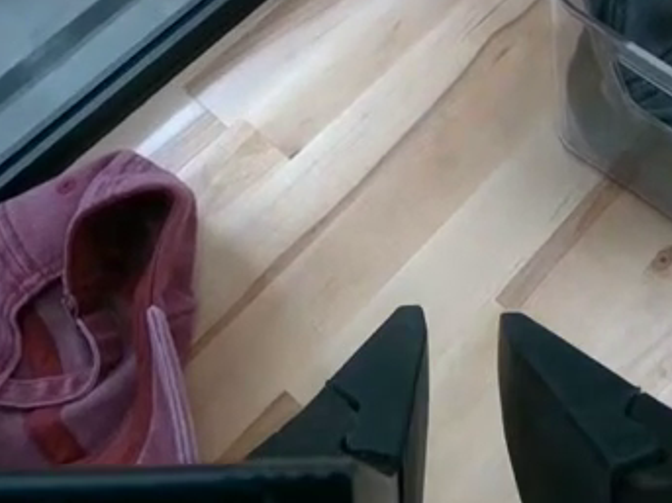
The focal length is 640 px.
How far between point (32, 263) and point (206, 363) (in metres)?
0.095

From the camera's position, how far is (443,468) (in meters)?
0.269

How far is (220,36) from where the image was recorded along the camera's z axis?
0.392m

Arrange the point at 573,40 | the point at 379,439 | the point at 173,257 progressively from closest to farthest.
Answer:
1. the point at 379,439
2. the point at 573,40
3. the point at 173,257

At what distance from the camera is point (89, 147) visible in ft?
1.239

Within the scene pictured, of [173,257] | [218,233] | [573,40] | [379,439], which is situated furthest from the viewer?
[218,233]

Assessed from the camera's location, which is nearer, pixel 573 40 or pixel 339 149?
pixel 573 40

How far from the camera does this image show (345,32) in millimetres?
374

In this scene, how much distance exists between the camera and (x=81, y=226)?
0.941 ft

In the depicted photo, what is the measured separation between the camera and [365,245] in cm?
31.7

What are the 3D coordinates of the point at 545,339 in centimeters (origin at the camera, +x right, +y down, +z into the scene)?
(3.1, 1.3, 9.0)

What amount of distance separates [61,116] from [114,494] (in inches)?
14.70

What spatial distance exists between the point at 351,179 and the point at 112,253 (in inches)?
4.75

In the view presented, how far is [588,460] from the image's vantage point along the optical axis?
0.065 meters

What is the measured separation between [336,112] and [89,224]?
141mm

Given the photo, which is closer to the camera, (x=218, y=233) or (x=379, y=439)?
(x=379, y=439)

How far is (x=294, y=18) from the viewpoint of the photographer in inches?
15.23

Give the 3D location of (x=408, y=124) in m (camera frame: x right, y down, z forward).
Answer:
(0.040, -0.069, 0.339)

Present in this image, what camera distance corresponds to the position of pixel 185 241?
0.950 ft

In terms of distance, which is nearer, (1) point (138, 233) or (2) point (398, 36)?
(1) point (138, 233)

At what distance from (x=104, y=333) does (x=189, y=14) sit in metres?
0.194

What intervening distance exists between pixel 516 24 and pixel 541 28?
15 millimetres

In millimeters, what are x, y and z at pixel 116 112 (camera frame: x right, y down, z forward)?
(-125, -81, 378)
